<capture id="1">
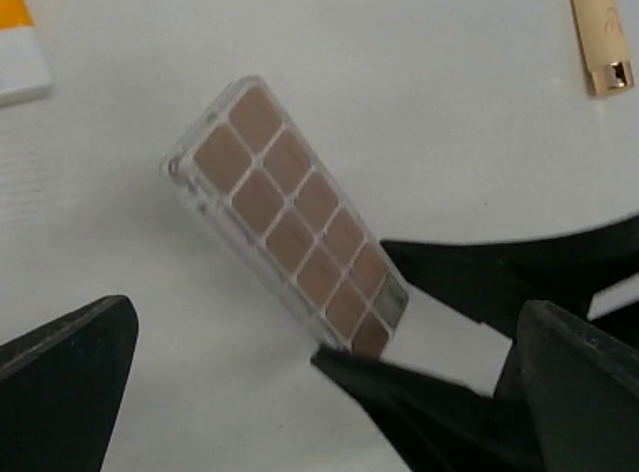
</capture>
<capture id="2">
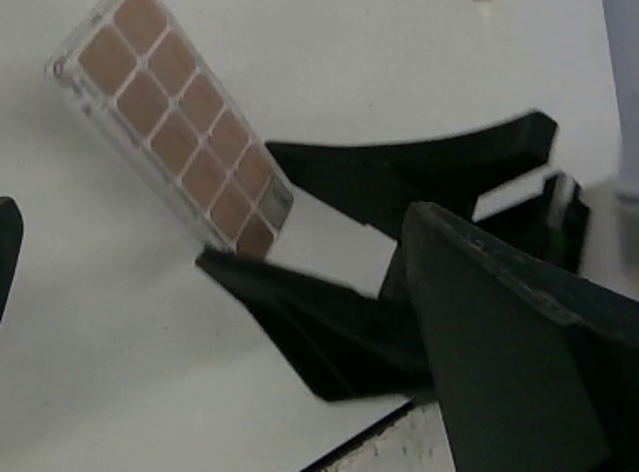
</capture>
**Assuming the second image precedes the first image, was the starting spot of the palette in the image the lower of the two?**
No

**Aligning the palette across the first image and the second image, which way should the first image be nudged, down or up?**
Up

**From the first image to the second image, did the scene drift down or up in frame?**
Up

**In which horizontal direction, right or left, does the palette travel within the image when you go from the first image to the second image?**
Left

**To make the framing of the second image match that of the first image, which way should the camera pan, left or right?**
Left

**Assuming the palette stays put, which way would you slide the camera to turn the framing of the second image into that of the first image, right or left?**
Left

